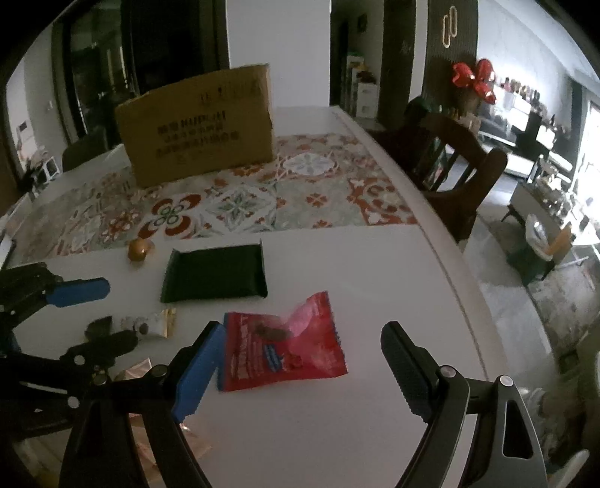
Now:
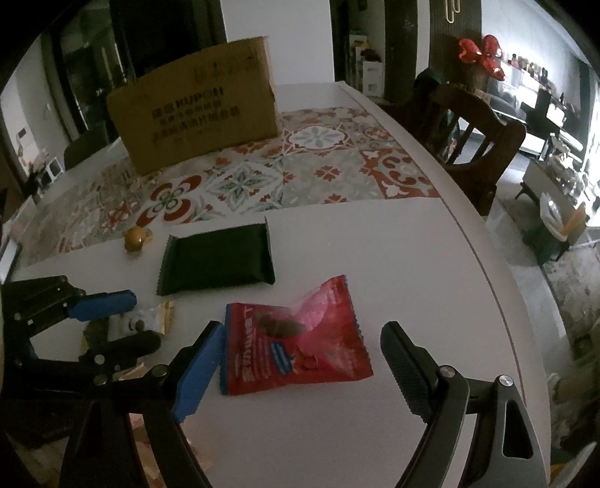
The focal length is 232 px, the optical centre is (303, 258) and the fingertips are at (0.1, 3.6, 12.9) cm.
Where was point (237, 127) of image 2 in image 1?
[236, 150]
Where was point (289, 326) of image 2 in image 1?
[280, 333]
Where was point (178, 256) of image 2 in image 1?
[180, 269]
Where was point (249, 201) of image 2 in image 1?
[245, 223]
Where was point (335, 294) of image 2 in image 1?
[318, 307]
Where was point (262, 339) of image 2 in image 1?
[256, 342]
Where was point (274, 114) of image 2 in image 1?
[270, 141]
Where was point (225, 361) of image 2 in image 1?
[223, 361]
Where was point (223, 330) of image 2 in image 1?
[222, 331]
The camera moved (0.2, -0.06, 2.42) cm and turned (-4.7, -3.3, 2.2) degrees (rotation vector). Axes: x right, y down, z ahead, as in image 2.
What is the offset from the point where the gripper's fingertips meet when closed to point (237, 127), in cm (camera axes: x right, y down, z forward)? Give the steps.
Same point in image 1: (236, 150)
Lens distortion: too large to triangulate
Depth by eye ≈ 26.4 cm
Right of the camera ≈ -8.8 cm
Down from the camera ≈ -17.4 cm
Offset = (right, down, depth) - fingertips = (-8.8, -17.4, 26.4) - (0.1, 3.6, 12.9) = (-8.9, -21.0, 13.5) cm
If I closed now, would that point be between the fingertips? no
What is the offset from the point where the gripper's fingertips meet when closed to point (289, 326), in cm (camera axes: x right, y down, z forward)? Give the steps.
Same point in image 1: (280, 333)
Lens distortion: small
Corrected for the turn = (280, 333) rotated by (4.7, 3.3, -2.2) degrees = (296, 313)
Shift in y = 313 - 326 = -13 px
Pixels from centre = 313 - 258 = 55 px
Depth = (focal length × move down - pixels from centre × move ahead) / shift = (232 × (-0.06) - 55 × 2.42) / (-13) = (-13.92 - 133.1) / (-13) = -147.02 / (-13) = 11.3 cm
Right of the camera = (x - centre x) × depth / focal length = (289 - 303) × 11.3 / 232 = -0.7 cm
Down from the camera = (y - centre y) × depth / focal length = (326 - 258) × 11.3 / 232 = 3.3 cm
Offset = (right, down, depth) - fingertips = (-0.7, 3.3, 11.3) - (0.1, 3.6, 12.9) = (-0.8, -0.3, -1.6) cm
If I closed now, would that point be between the fingertips? yes
